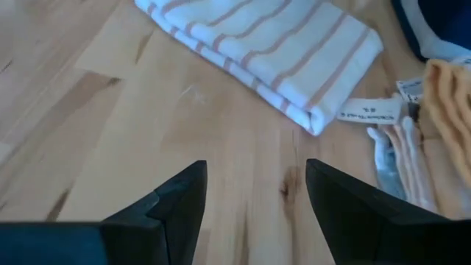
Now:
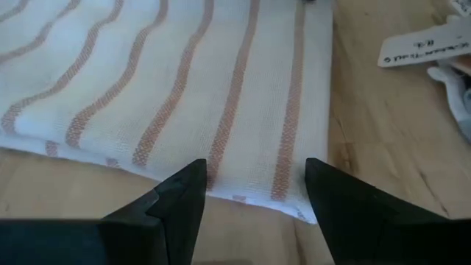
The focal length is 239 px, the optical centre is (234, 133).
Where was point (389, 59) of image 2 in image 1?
[344, 115]
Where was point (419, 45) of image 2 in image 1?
[365, 109]
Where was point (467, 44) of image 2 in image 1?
[393, 118]
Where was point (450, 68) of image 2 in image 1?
[382, 131]
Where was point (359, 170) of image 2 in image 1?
[300, 188]
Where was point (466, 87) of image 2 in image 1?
[388, 147]
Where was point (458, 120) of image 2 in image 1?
[378, 169]
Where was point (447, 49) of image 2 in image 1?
[381, 118]
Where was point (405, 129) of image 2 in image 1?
[340, 167]
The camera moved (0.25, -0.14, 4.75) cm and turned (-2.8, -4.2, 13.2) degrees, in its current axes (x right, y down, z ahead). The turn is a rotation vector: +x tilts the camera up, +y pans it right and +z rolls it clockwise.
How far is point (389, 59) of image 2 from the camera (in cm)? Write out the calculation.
In image 1: (344, 115)
Lens distortion: small
Corrected for the turn = (344, 115) rotated by (2.8, 4.2, -13.2) degrees = (358, 75)
Disparity in x = 358 - 389 = -31 px
Pixels from centre = 358 - 234 = 124 px
Depth = (focal length * move right - pixels from centre * move ahead) / disparity = (239 * 0.25 - 124 * 4.75) / (-31) = (59.75 - 589) / (-31) = -529.25 / (-31) = 17.1 cm
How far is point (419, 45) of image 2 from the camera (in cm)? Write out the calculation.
In image 1: (365, 109)
Lens distortion: small
Corrected for the turn = (365, 109) rotated by (2.8, 4.2, -13.2) degrees = (379, 63)
Disparity in x = 379 - 419 = -40 px
Pixels from centre = 379 - 234 = 145 px
Depth = (focal length * move right - pixels from centre * move ahead) / disparity = (239 * 0.25 - 145 * 4.75) / (-40) = (59.75 - 688.75) / (-40) = -629 / (-40) = 15.7 cm
